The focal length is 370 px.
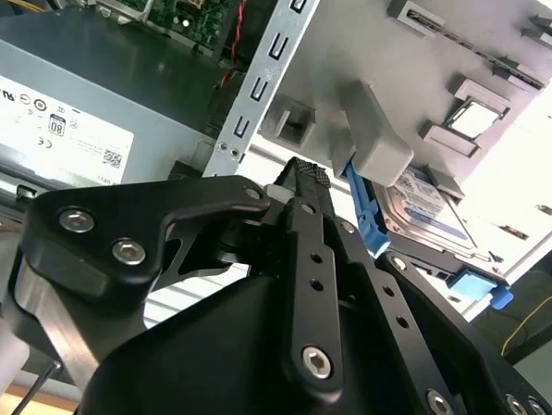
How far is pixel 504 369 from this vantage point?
87 mm

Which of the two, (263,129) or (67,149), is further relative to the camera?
(263,129)

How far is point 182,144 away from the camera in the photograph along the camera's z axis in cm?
21.2

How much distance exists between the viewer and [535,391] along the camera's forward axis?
0.276 ft

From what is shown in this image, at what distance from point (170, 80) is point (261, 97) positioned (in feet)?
0.317

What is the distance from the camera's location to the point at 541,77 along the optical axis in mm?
299

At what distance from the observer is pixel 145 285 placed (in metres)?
0.070

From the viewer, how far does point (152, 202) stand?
0.290ft

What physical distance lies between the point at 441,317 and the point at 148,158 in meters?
0.179

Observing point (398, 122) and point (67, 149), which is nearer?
point (67, 149)

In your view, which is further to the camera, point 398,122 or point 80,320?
point 398,122

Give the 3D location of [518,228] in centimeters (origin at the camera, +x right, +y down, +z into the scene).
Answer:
(28.4, 2.4, 42.3)

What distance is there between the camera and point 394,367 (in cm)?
7.2

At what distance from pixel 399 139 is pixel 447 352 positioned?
15.9 cm

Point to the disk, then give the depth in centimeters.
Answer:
(429, 209), 29.7 centimeters

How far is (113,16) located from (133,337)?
29.4cm

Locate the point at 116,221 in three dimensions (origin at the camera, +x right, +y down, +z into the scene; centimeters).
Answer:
(-3.4, 0.3, 7.8)

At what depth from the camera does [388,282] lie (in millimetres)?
97
